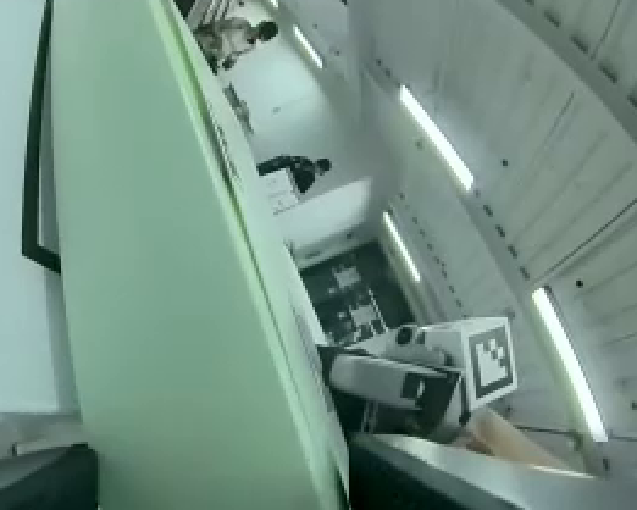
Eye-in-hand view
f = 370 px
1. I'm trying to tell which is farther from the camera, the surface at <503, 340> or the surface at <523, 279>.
The surface at <523, 279>.
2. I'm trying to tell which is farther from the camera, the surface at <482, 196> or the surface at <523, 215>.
The surface at <482, 196>.
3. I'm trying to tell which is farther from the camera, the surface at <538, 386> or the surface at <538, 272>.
The surface at <538, 386>.
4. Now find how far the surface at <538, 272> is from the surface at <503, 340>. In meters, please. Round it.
3.6 m.
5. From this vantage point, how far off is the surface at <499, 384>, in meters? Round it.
0.3 m.
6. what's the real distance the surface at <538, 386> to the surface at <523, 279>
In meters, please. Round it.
1.3 m.
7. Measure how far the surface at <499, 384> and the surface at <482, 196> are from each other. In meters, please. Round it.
3.9 m.
